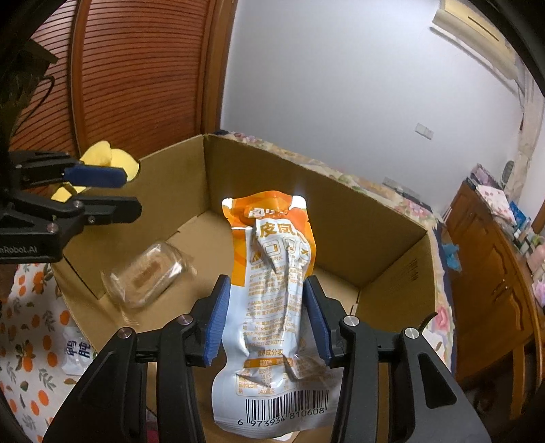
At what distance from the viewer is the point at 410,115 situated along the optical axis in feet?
4.09

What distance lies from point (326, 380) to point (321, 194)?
0.602 feet

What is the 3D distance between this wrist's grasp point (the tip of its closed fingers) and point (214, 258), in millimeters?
147

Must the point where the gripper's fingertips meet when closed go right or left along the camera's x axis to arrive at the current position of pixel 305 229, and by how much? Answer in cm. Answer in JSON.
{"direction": "right", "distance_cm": 2.6}

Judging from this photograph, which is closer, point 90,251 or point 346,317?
point 346,317

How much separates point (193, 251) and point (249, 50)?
206.2 centimetres

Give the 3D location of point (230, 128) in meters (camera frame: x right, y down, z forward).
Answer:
(-0.397, -1.049, 2.074)

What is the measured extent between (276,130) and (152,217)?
6.250 feet

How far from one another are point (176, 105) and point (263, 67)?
46.29 inches

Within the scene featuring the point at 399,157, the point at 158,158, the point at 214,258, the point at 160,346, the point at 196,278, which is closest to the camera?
the point at 160,346

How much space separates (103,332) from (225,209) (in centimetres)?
19.3

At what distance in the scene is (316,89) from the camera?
4.894 ft

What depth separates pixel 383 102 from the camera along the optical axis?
4.280ft

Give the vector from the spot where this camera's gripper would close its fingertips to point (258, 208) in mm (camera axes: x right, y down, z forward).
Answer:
(-7, -49, 19)

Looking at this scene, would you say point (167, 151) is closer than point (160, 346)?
No

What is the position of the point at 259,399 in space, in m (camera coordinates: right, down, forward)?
(-0.004, 0.080, 0.073)

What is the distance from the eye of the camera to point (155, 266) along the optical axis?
0.717 feet

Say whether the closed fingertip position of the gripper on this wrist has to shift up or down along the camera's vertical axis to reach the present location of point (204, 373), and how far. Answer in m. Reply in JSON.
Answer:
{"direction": "down", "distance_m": 0.102}

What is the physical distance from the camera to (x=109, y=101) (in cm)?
51.3

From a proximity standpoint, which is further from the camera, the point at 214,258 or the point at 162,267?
the point at 214,258

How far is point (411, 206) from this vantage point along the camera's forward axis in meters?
1.02

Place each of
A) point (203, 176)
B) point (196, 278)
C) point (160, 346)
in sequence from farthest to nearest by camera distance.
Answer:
point (203, 176), point (196, 278), point (160, 346)

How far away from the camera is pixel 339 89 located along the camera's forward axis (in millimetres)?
1409

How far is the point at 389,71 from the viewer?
1.12 meters

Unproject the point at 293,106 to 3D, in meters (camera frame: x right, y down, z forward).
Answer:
(0.244, -1.075, 1.672)

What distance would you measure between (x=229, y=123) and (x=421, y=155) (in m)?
1.93

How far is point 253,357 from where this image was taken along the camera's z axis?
0.287 ft
